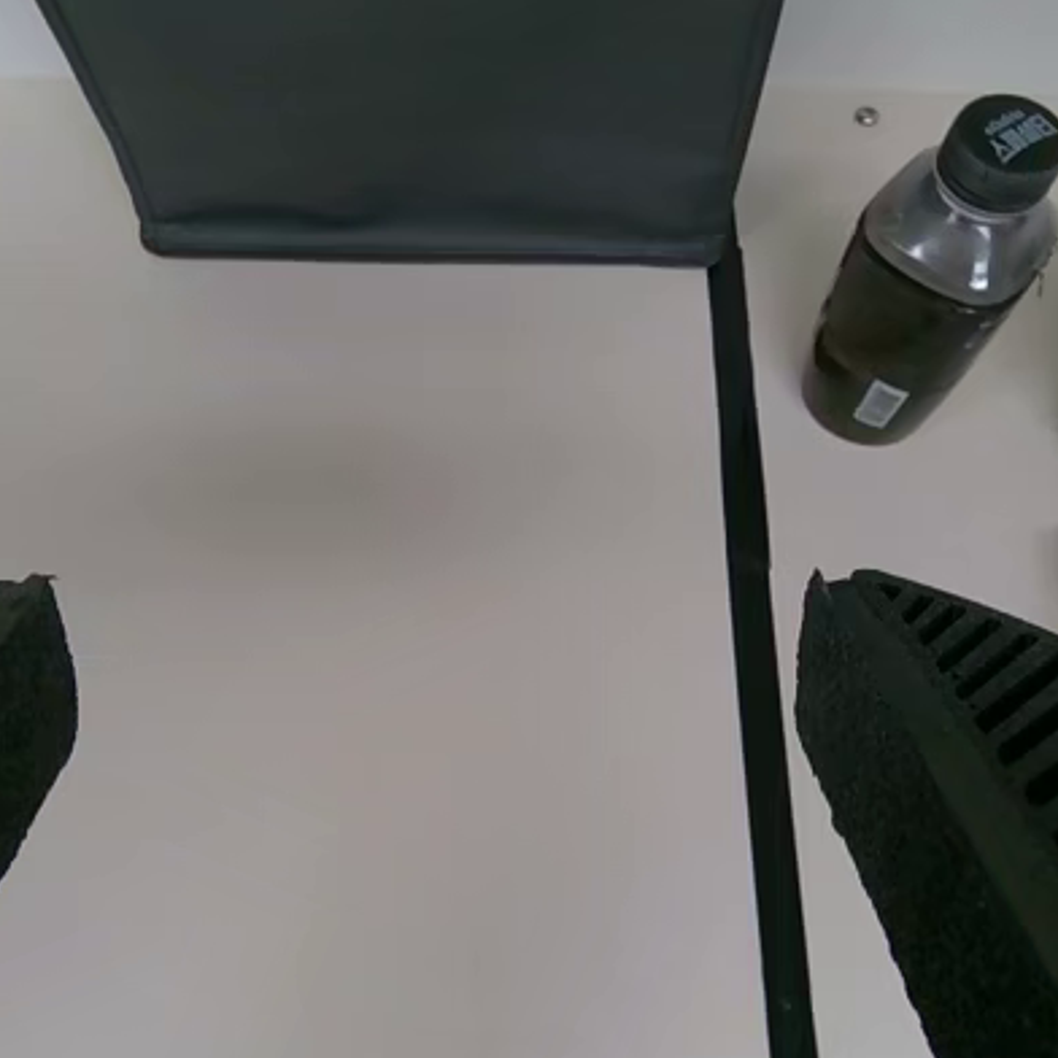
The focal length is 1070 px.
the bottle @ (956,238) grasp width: 7 cm
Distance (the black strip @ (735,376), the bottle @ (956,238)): 15 cm
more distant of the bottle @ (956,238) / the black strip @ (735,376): The black strip
